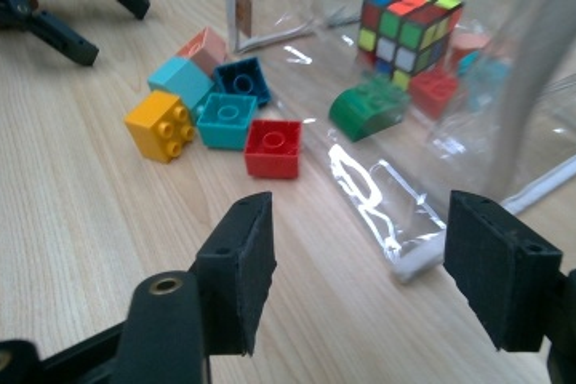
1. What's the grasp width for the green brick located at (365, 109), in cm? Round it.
4 cm
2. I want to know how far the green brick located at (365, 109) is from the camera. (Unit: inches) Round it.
9 in
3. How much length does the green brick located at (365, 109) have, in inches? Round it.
2 in
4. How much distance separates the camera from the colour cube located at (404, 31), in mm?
244 mm
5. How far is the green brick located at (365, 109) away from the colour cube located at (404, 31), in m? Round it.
0.06 m
